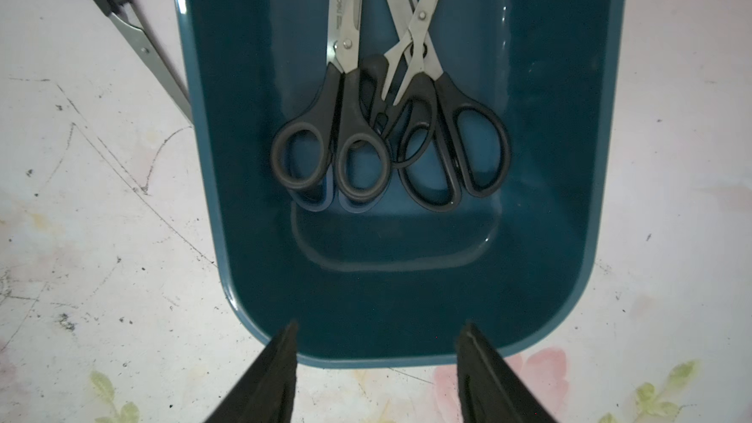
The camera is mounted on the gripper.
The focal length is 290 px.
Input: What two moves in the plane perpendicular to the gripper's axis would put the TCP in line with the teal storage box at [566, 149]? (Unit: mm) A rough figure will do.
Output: 87 to the right; 40 up
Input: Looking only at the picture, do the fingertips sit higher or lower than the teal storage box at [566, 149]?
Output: lower
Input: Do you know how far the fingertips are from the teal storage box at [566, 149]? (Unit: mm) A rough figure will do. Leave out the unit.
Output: 114
